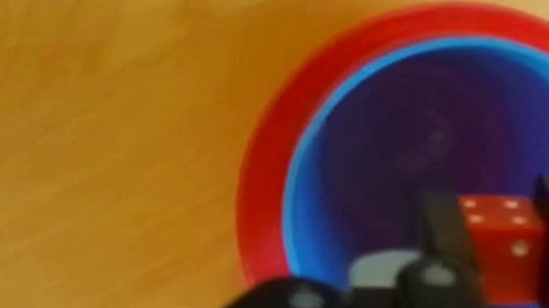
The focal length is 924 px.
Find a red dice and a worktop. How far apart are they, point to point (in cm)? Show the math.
Red dice: pixel (507, 244), depth ≈ 15.9 cm
Worktop: pixel (79, 63), depth ≈ 28.9 cm
Difference in the image plane ≈ 11.6 cm
Depth difference = 28.9 − 15.9 = 13.0 cm
Distance = √(difference in the image plane² + depth difference²) = √(11.6² + 13.0²) = 17.4 cm
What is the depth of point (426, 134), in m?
0.293
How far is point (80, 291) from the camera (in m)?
0.304
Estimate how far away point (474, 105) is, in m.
0.288
